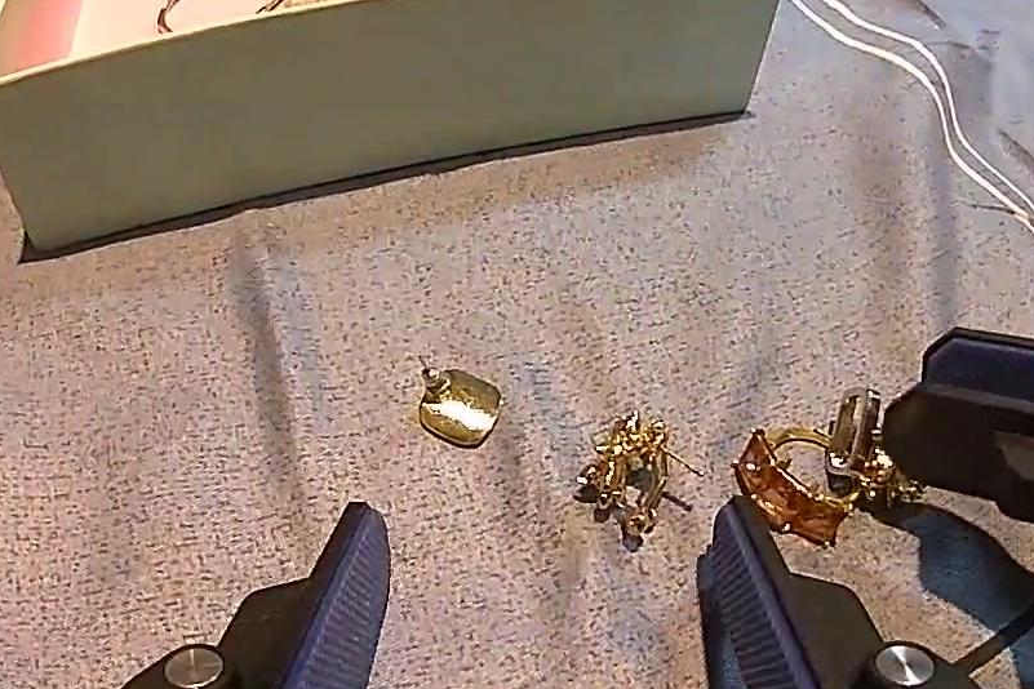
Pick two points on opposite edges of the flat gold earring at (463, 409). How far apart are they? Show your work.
Real size ≈ 1.5 cm
Edges: (418, 403), (500, 414)
Size in the image = √((500 − 418)² + (414 − 403)²) = 83 px
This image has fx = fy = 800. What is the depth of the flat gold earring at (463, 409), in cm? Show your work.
Depth = focal length × real size ÷ size in the image = 800 × 1.5 ÷ 83 = 14.5 cm
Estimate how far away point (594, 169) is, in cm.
19.4
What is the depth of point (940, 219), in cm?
18.6
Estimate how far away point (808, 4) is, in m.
0.262
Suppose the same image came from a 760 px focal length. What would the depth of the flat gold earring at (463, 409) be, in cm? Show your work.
Depth = focal length × real size ÷ size in the image = 760 × 1.5 ÷ 83 = 13.7 cm
